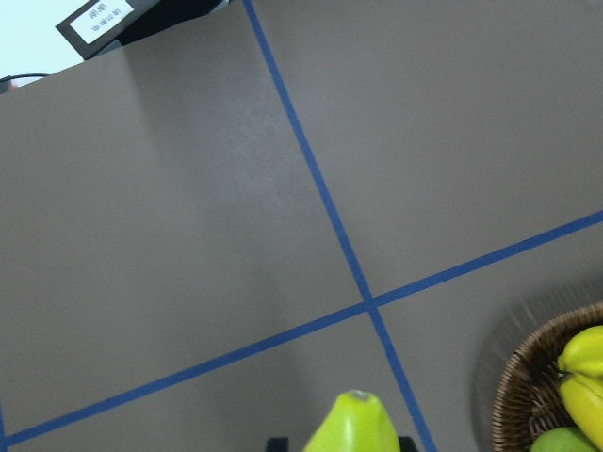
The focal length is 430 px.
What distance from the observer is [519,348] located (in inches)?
14.69

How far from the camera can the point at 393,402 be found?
40.9 centimetres

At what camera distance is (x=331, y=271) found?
0.446m

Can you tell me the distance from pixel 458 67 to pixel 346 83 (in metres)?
0.127

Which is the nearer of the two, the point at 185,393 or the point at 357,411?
the point at 357,411

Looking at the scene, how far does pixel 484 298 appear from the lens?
16.72 inches

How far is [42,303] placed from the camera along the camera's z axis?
468 millimetres

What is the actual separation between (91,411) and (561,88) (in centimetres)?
59.7

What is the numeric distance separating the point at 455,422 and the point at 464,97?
1.100 feet

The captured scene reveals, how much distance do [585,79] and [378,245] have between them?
0.293m

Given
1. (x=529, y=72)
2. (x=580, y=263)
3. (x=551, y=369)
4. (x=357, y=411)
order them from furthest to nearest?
(x=529, y=72), (x=580, y=263), (x=551, y=369), (x=357, y=411)

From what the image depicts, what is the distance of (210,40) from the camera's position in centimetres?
53.3

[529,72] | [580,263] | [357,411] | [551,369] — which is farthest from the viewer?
[529,72]

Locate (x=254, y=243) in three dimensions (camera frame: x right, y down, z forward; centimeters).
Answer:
(-5.0, 2.0, 46.2)

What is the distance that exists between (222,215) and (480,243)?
27.1cm

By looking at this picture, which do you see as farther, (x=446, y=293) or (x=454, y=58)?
(x=454, y=58)

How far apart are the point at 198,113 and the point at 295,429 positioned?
358 mm

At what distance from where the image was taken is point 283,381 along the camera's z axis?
0.424 metres

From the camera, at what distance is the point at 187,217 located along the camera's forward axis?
47.7 cm

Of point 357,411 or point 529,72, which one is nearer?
point 357,411

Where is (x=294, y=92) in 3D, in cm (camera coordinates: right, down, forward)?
(-0.8, -15.3, 50.3)

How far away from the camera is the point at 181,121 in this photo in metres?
0.508

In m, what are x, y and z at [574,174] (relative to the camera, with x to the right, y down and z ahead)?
(0.281, -0.051, 0.447)
